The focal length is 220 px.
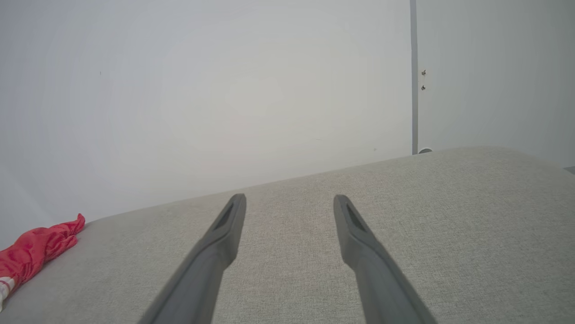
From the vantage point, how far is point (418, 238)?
0.26 meters

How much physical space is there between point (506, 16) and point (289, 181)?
0.66m

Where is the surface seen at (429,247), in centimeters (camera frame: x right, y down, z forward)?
(15.6, 9.4, 24.3)

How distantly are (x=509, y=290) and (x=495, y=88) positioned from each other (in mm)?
617

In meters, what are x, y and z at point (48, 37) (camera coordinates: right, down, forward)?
(-0.606, -0.316, 0.530)

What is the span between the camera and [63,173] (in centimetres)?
70.5

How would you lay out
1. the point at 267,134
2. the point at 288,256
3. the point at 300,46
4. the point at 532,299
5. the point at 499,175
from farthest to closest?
the point at 267,134
the point at 300,46
the point at 499,175
the point at 288,256
the point at 532,299

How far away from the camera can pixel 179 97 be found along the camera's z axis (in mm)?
580

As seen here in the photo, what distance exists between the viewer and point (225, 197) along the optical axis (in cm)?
47.4

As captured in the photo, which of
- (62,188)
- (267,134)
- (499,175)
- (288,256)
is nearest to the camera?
(288,256)

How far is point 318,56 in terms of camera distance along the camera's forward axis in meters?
0.53

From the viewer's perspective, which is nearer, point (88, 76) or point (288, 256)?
point (288, 256)

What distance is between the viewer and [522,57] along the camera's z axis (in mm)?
544

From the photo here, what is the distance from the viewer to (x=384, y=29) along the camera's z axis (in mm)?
500

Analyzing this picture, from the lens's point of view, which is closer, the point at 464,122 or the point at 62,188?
the point at 464,122

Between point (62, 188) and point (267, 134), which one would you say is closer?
point (267, 134)

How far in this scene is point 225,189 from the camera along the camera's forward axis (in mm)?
687

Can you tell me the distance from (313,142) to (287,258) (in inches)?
15.29

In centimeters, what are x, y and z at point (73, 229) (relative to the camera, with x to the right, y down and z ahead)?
(-50.6, 16.1, 51.0)

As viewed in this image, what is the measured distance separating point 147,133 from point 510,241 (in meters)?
0.76

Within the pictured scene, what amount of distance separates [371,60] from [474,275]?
1.551ft

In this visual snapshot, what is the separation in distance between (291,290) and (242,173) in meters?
0.46

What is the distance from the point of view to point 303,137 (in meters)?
0.61
